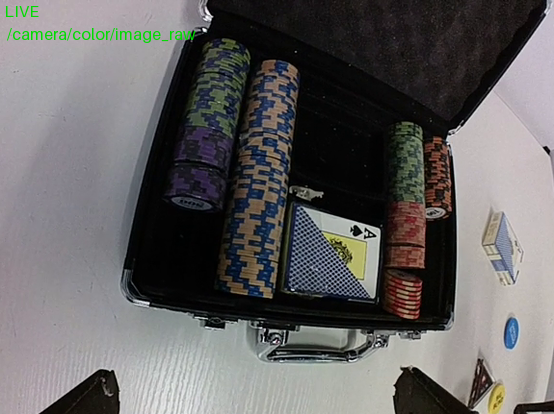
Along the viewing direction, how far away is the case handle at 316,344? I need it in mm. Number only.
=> 259
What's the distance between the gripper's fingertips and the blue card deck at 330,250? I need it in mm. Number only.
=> 164
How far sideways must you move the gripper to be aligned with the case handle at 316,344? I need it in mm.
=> 48 to the right
